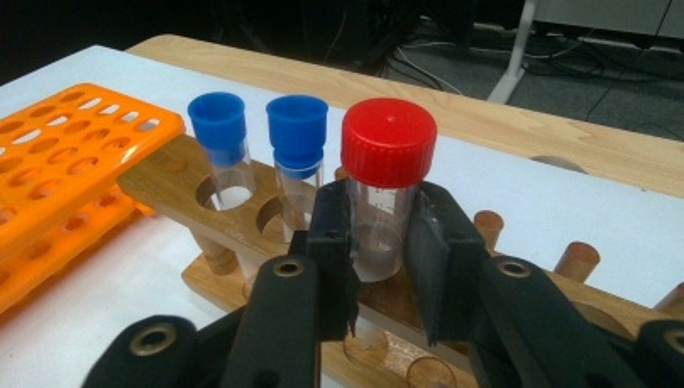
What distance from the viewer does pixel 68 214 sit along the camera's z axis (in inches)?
7.92

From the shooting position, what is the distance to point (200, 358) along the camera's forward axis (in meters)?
0.061

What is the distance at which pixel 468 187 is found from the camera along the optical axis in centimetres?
24.7

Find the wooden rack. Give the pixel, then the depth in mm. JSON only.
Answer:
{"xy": [171, 180], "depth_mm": 141}

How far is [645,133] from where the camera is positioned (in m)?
1.239

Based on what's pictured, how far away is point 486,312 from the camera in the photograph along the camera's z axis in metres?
0.069

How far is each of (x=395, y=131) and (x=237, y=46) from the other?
1.572 metres

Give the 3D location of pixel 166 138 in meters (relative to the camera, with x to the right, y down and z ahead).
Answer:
(-0.113, -0.036, 0.237)

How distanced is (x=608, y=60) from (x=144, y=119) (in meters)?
1.946

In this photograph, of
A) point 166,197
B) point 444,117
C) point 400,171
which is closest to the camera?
point 400,171

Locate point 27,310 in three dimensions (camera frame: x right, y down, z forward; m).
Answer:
(-0.174, 0.065, 0.204)

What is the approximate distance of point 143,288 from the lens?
20.8 centimetres

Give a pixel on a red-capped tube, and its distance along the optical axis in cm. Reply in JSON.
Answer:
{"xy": [386, 178], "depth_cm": 7.2}

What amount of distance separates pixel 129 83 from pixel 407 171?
412 millimetres

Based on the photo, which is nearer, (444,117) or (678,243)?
(678,243)

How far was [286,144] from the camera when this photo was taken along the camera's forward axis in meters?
0.098

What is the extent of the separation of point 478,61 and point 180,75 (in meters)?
1.596

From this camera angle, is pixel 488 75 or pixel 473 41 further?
pixel 473 41

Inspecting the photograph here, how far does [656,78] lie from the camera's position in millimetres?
1464
